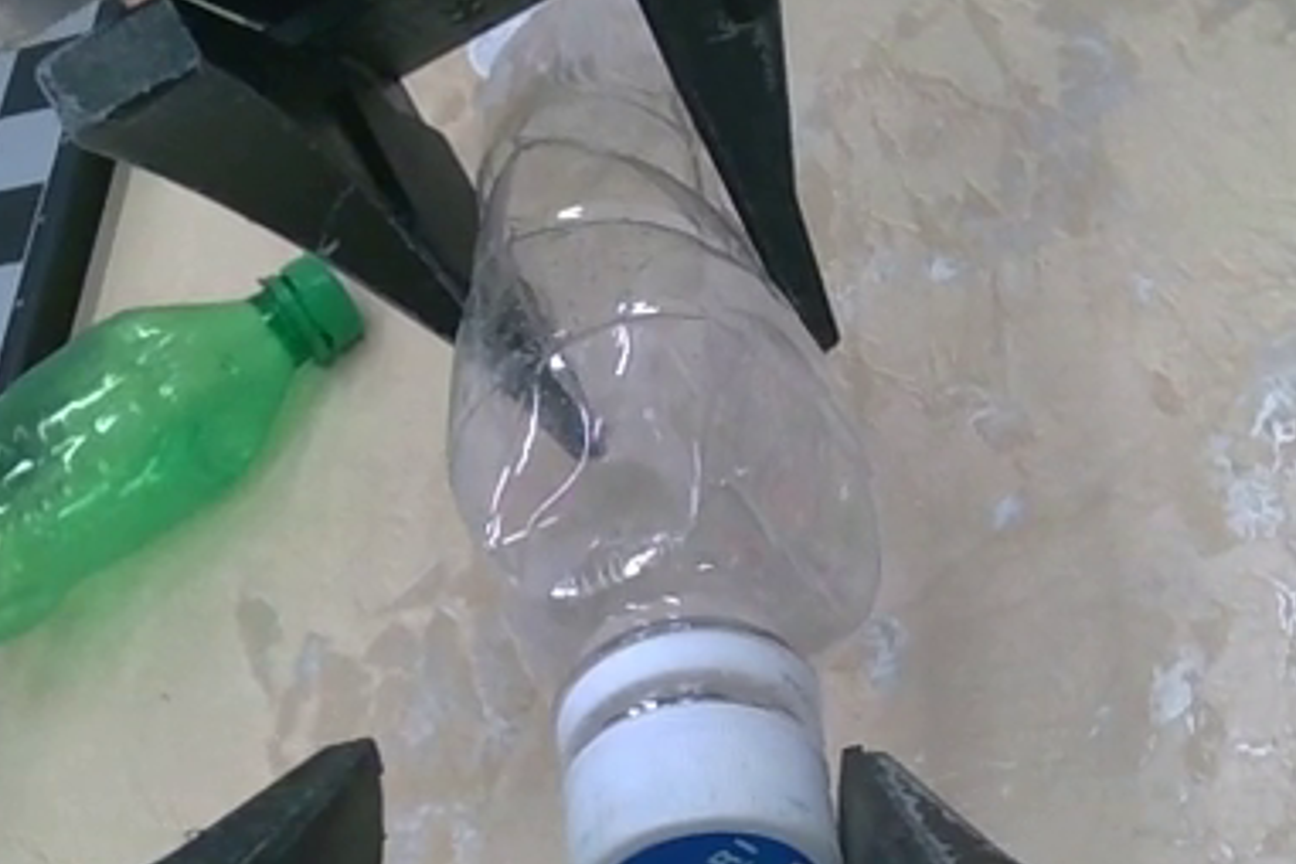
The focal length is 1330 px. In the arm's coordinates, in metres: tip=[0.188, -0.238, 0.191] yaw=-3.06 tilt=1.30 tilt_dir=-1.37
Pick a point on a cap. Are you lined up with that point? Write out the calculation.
Cap: pixel (705, 862)
Spot straight below the gripper: (605, 787)
Error right in the picture ≈ 0.013 m
Error up in the picture ≈ -0.009 m
Picture right, in the arm's axes = (cos(yaw), sin(yaw)) = (cos(-3.06), sin(-3.06)) = (-0.997, -0.082)
Picture up, in the arm's axes = (-sin(yaw), cos(yaw)) = (0.082, -0.997)
Move = error right · picture right + error up · picture up = 0.013 · (-0.997, -0.082) + (-0.009) · (0.082, -0.997) = (-0.014, 0.008) m
Target = tip + move = (0.188, -0.238) + (-0.014, 0.008) = (0.174, -0.230) m
Distance to move = √((-0.014)² + 0.008²) = 0.016 m
Lined up (within 0.02 m)? 0.016 < 0.02, so yes
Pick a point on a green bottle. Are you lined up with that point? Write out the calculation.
Green bottle: pixel (147, 420)
Spot straight below the gripper: (605, 787)
Error right in the picture ≈ -0.207 m
Error up in the picture ≈ 0.163 m
Picture right, in the arm's axes = (cos(yaw), sin(yaw)) = (cos(-3.06), sin(-3.06)) = (-0.997, -0.082)
Picture up, in the arm's axes = (-sin(yaw), cos(yaw)) = (0.082, -0.997)
Move = error right · picture right + error up · picture up = -0.207 · (-0.997, -0.082) + 0.163 · (0.082, -0.997) = (0.220, -0.146) m
Target = tip + move = (0.188, -0.238) + (0.220, -0.146) = (0.408, -0.384) m
Distance to move = √(0.220² + (-0.146)²) = 0.264 m
Lined up (within 0.02 m)? 0.264 ≥ 0.02, so no
